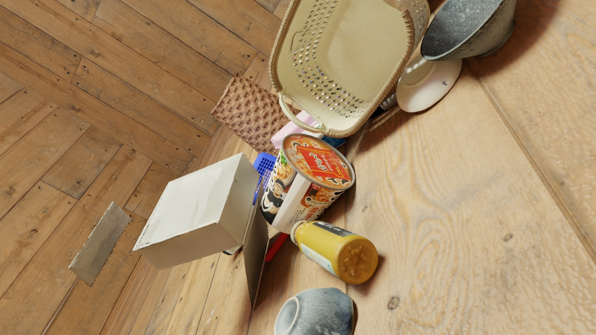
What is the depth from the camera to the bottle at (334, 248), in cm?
54.5
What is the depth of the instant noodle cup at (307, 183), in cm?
66.4
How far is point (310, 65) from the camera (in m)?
0.904
